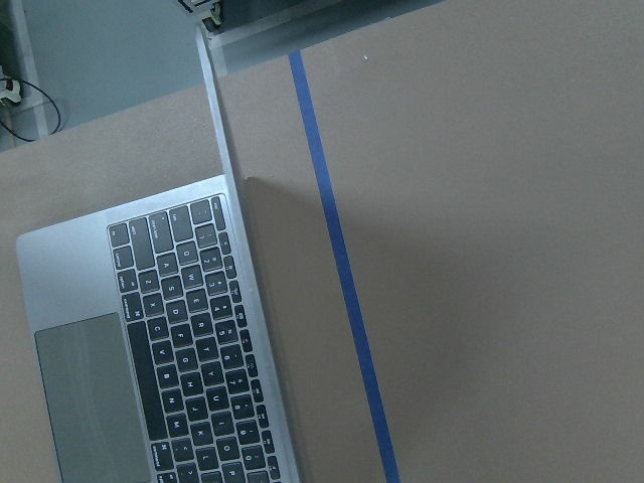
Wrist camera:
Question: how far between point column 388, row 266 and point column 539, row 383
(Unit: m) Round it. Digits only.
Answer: 0.13

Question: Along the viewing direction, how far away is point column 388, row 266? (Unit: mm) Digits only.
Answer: 344

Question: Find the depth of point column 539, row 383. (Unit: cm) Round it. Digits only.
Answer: 32

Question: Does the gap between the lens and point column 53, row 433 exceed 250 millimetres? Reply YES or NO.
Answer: YES

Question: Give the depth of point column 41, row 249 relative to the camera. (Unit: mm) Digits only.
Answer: 400

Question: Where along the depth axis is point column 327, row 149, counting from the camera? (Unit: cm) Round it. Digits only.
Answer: 36

